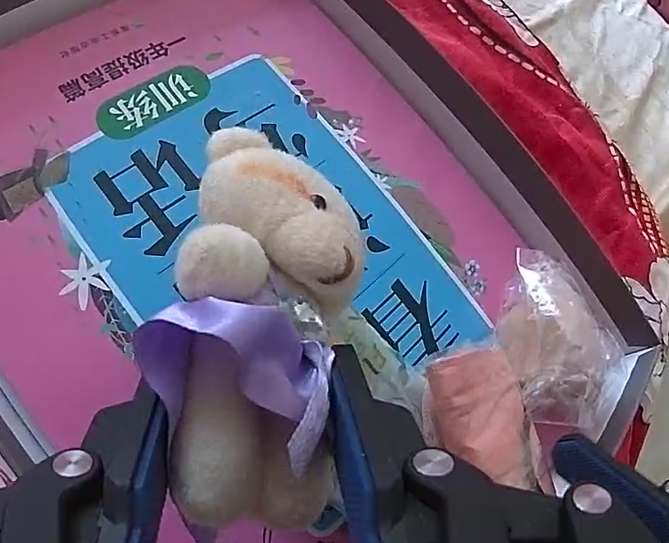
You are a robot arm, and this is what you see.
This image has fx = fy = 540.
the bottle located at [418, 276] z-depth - no bottle visible
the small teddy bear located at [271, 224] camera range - 4.9 inches
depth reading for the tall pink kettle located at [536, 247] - can't see any tall pink kettle
